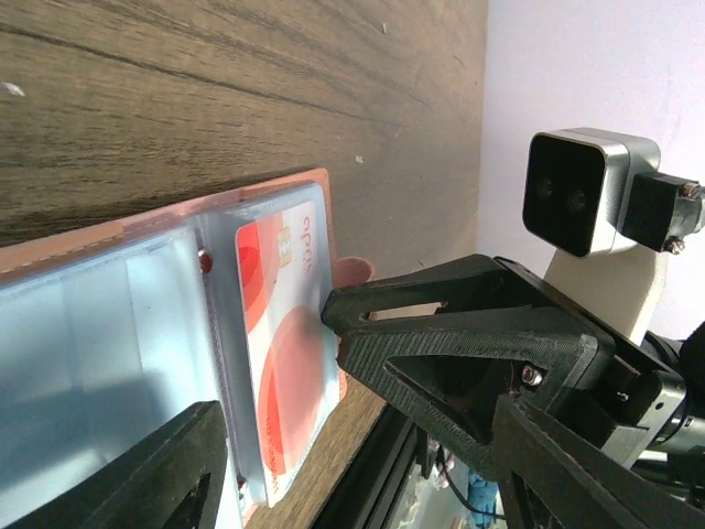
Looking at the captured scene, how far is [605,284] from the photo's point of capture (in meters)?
0.169

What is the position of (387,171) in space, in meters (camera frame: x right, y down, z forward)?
(0.018, -0.056, 0.251)

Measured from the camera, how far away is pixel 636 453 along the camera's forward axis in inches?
5.63

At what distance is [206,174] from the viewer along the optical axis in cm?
11.4

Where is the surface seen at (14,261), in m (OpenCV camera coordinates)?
(-0.056, -0.001, 0.070)

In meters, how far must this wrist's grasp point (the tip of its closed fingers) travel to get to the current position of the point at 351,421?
0.143

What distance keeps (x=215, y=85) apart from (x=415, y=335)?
0.094 meters

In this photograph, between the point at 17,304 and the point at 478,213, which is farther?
the point at 478,213

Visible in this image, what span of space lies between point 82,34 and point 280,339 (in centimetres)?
8.7

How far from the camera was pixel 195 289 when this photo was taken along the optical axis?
0.101 m

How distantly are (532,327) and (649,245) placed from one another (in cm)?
4.8

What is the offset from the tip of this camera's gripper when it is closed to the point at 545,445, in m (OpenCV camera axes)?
(0.030, -0.006, -0.026)

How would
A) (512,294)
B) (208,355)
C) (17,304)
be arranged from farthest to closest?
(512,294) > (208,355) > (17,304)

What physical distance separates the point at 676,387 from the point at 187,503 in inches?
5.69

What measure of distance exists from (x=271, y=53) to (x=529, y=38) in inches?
24.10

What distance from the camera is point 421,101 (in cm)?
30.9

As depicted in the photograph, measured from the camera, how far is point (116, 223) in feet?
0.279

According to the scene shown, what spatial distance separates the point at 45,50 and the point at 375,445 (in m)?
0.276

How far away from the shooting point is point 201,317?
10.3cm

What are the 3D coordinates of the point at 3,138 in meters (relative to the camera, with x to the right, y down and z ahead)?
(-0.058, -0.021, 0.070)

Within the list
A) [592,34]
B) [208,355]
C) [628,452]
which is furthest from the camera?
[592,34]

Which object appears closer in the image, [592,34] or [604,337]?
[604,337]

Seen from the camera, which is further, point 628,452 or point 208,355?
point 628,452

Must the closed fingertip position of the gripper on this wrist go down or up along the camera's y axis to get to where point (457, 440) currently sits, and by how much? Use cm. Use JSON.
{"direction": "down", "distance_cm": 2.6}

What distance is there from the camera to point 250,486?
128 millimetres

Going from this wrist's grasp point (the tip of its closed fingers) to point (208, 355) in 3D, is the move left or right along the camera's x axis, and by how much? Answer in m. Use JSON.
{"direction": "left", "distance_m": 0.037}

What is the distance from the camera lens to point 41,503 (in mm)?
70
